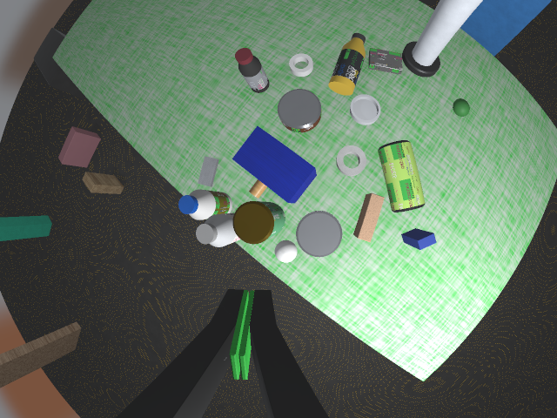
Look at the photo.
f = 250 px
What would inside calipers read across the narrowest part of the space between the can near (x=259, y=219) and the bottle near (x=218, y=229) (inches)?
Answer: 0.2 in
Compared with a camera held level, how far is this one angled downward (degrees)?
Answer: 80°
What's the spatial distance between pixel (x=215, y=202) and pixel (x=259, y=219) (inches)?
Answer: 4.0 in
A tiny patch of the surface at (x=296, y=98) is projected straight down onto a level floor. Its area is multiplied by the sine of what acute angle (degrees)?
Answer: 90°
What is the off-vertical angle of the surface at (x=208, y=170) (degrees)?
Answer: 90°
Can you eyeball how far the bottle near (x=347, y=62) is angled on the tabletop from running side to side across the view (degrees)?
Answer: 69°
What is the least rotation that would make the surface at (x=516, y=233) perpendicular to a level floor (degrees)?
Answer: 90°
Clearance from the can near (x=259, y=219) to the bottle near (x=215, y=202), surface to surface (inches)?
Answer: 1.9 in
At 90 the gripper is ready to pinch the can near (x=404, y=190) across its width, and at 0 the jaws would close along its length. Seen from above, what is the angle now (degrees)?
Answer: 77°
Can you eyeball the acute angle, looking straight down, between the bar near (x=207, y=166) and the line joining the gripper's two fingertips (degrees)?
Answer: 75°
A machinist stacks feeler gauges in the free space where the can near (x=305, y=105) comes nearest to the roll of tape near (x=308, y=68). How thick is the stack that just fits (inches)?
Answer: 1.8 in
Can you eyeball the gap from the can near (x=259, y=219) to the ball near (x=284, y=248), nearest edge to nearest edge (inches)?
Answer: 0.7 in
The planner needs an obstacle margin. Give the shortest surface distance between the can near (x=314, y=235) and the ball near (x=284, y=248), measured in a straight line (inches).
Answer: 0.3 in
